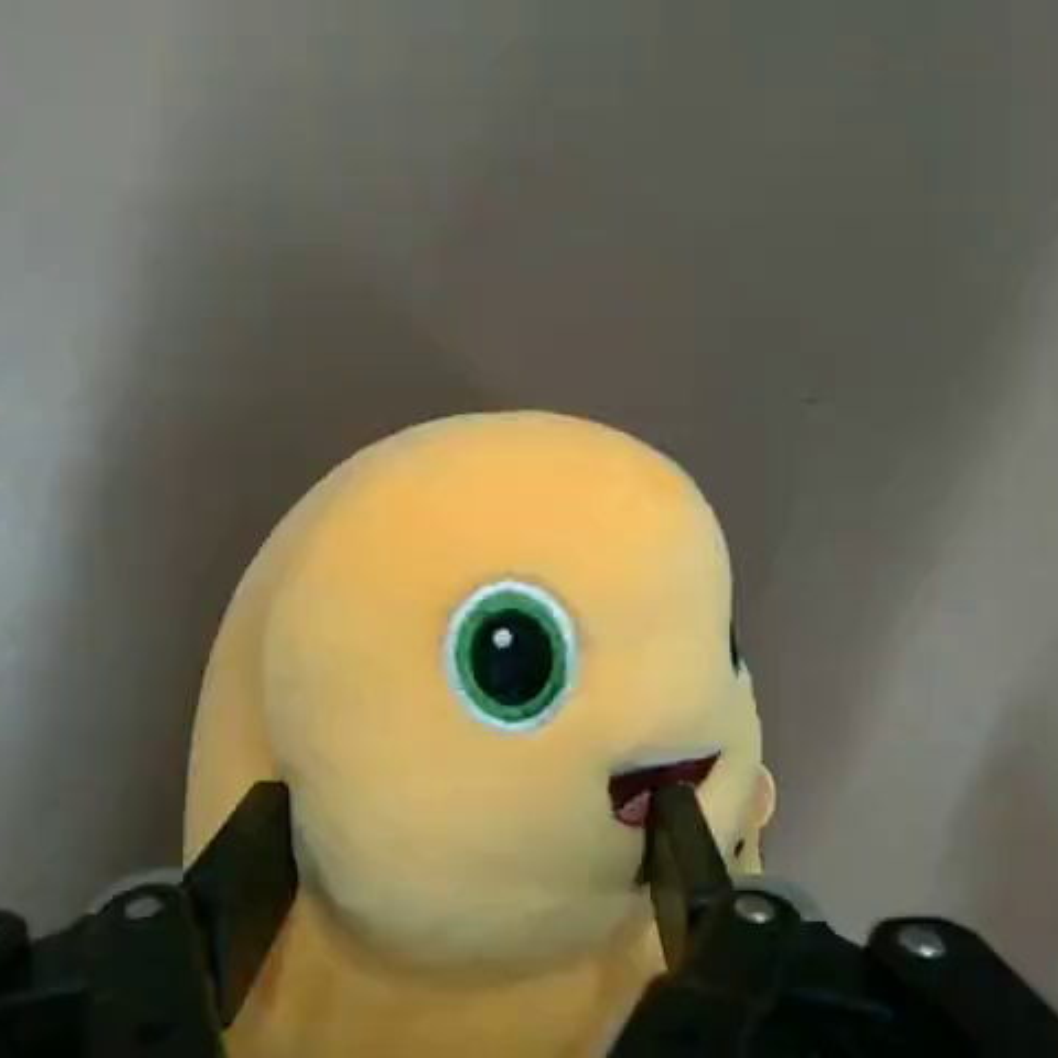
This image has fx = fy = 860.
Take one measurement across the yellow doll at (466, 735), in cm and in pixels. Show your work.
Real span ~ 10.4 cm
Edges: (195, 735), (759, 735)
Span in the image = 759 - 195 = 564 px
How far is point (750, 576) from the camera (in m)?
0.26
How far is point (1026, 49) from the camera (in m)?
0.23
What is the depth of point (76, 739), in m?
0.23
